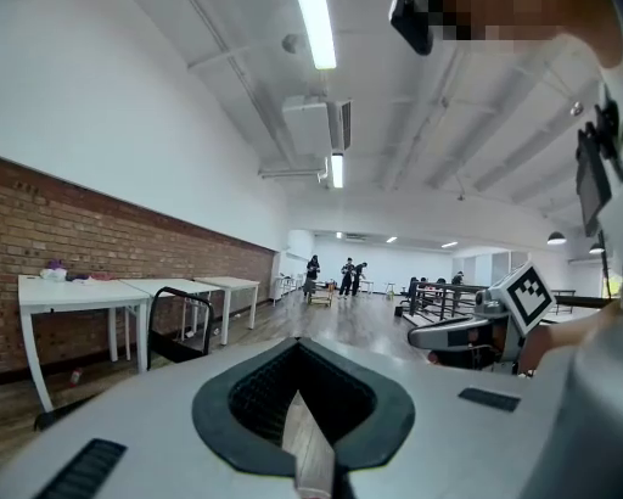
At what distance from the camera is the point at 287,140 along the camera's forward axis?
2.961 meters

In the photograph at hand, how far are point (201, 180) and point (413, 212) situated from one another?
4649mm

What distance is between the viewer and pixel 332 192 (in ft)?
15.652

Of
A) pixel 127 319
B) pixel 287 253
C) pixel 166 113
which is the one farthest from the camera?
pixel 287 253

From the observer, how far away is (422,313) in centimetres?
408.8

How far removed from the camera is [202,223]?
197.7 cm

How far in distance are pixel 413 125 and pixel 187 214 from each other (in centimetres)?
337.3

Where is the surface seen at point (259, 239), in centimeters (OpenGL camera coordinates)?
(-104.1, 21.2, -359.6)

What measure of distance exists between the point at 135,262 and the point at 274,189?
3295 millimetres

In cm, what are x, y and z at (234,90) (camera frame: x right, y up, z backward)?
(-89.8, 196.4, -170.6)

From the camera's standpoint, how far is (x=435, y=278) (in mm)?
5553

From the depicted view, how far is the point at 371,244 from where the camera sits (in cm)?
592.9

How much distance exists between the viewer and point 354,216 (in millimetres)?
4633

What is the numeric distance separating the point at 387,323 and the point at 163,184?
455.4 cm

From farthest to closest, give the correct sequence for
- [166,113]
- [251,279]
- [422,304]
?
[422,304]
[251,279]
[166,113]

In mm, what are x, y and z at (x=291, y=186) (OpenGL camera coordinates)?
(-515, 1672, -4701)

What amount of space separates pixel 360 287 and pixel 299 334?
370.8cm

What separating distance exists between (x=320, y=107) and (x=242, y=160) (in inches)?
61.89

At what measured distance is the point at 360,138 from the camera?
2.932m

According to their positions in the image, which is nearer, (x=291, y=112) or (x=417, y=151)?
(x=291, y=112)

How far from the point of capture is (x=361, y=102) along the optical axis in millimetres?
2171

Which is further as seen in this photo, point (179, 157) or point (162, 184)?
point (179, 157)

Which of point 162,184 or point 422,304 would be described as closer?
point 162,184
